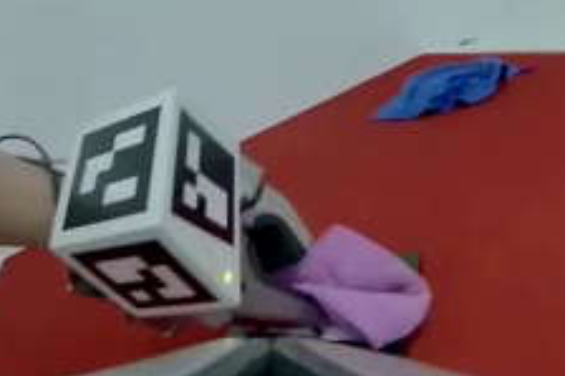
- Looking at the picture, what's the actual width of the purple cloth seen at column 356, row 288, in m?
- 0.065m
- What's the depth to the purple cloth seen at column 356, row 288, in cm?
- 25.8cm
